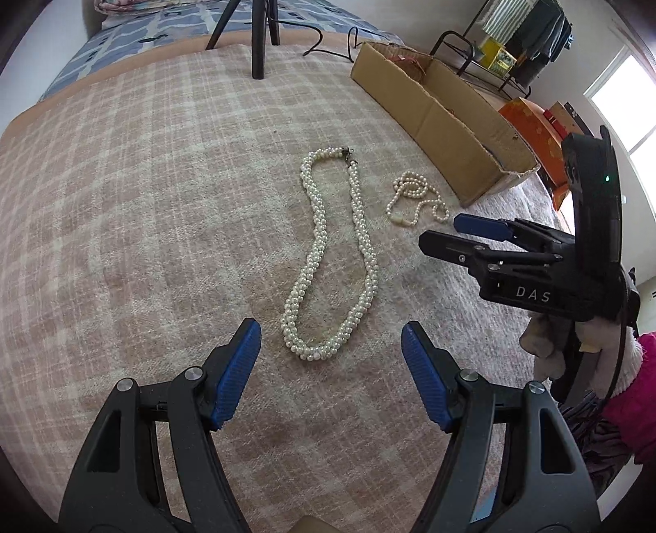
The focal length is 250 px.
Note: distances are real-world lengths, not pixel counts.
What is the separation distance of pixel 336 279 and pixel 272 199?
0.241 feet

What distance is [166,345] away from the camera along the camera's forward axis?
121mm

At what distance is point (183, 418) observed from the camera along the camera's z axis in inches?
2.08

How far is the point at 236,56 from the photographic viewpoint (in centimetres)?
25.5

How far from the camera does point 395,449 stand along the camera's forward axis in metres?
0.134

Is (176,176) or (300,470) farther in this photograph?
(176,176)

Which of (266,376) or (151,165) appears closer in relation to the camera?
(266,376)

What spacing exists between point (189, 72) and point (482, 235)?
38.5 centimetres

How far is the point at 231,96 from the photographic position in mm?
216

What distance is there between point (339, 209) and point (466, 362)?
0.160 metres

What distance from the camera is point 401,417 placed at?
144 millimetres

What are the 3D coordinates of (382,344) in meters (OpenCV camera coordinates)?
(0.036, 0.057, 0.159)

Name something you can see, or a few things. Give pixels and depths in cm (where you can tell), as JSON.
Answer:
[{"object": "black tripod", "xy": [258, 37]}, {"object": "orange case", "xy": [533, 122]}, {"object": "cardboard box", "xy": [434, 110], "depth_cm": 21.0}, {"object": "thin pearl strand", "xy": [410, 197]}, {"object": "thick twisted pearl necklace", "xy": [361, 229]}, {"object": "clothes rack", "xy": [512, 32]}]

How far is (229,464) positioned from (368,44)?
0.432 m

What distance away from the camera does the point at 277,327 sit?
147 millimetres

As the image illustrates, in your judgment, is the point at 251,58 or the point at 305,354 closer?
the point at 305,354

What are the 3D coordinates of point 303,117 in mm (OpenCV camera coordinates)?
(-26, -142, 225)

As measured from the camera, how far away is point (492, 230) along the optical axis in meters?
0.193
